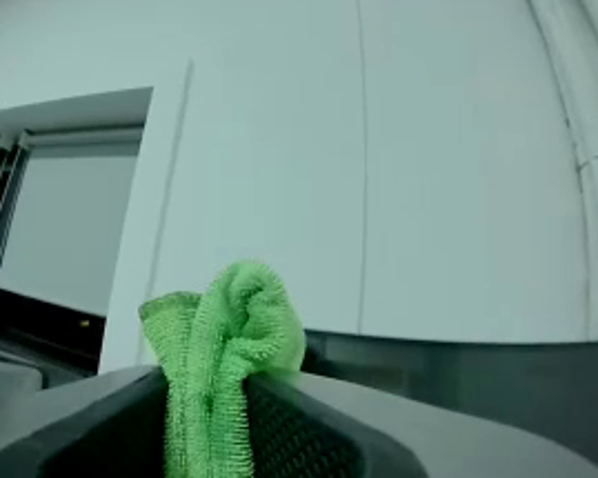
point column 3, row 243 depth estimate: 0.983 m
range point column 352, row 63 to point column 383, row 116: 0.174 m
distance from camera to point column 205, row 36: 0.873 m
